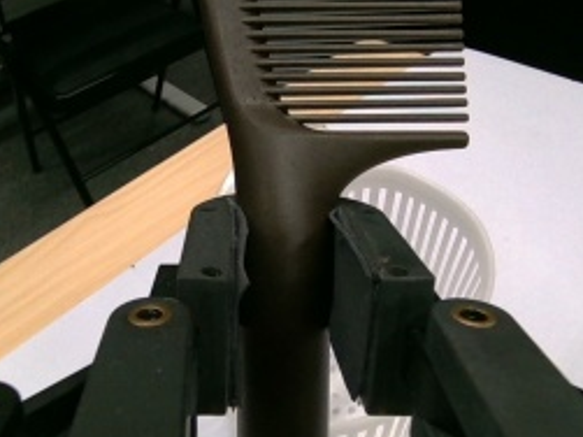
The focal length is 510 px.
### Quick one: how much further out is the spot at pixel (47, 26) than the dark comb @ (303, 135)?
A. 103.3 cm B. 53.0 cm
A

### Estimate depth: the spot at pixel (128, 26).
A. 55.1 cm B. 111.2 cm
B

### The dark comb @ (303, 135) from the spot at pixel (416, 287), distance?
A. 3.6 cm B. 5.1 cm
A

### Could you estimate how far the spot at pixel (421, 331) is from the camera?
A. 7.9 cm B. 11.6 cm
A

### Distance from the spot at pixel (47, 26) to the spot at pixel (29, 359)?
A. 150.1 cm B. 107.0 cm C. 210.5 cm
B

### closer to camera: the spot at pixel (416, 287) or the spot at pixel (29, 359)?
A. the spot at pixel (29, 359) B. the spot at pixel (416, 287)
B

